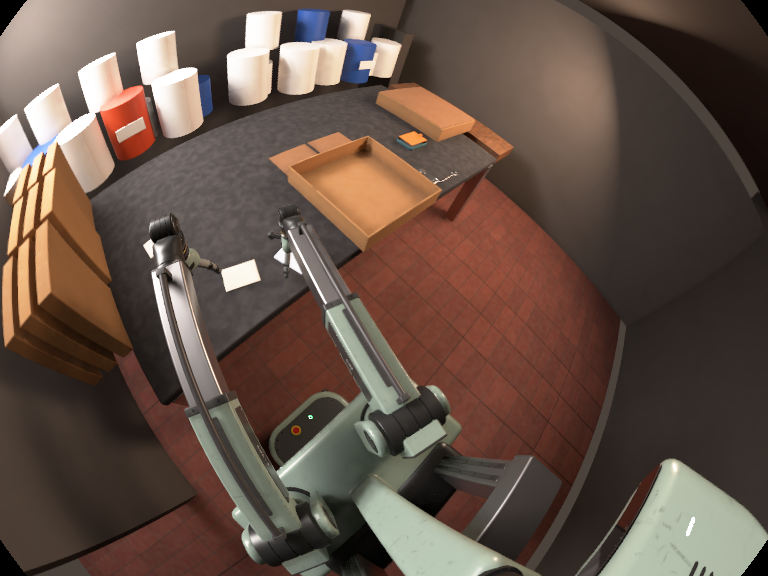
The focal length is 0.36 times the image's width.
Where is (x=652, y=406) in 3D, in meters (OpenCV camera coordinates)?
(2.389, 1.054, 1.460)

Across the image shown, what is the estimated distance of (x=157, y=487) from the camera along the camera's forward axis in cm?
73.2

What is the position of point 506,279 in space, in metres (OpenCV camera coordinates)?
(1.107, -0.077, 2.333)

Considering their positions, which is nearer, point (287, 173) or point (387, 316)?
point (287, 173)

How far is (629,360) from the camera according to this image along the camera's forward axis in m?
2.181

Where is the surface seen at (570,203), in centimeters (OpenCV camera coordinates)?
(206.0, -93.3, 247.6)

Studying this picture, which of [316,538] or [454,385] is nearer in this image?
[316,538]

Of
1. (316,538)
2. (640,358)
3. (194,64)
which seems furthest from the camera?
(640,358)

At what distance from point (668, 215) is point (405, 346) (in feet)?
9.664

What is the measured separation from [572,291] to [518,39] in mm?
2738

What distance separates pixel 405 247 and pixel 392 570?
7.674 ft

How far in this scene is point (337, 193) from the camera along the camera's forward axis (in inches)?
49.30

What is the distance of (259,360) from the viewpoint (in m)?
1.508

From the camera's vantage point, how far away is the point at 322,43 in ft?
5.040

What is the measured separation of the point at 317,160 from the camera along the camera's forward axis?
1.258 meters

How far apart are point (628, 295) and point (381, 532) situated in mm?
3680

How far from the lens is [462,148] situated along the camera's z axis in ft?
5.955

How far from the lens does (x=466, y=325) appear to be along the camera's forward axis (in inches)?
78.52

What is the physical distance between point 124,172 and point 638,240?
491.3cm

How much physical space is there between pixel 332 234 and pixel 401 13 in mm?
3124

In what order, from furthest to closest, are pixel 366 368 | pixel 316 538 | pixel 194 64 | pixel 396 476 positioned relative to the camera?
pixel 194 64 → pixel 396 476 → pixel 366 368 → pixel 316 538

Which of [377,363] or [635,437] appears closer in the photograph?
[377,363]

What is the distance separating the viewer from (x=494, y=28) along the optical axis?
1.768m
